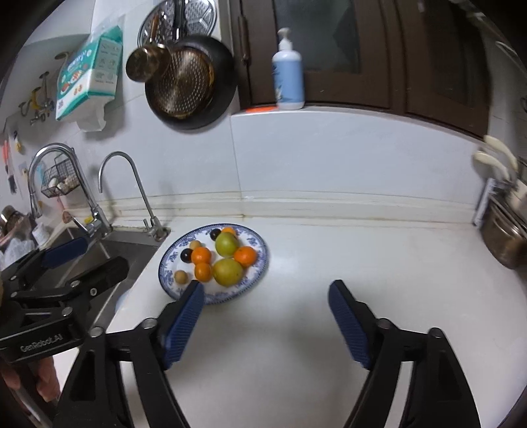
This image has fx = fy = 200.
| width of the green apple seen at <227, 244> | 4.4 cm |
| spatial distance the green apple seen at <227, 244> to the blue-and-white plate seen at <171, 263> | 13.1 cm |
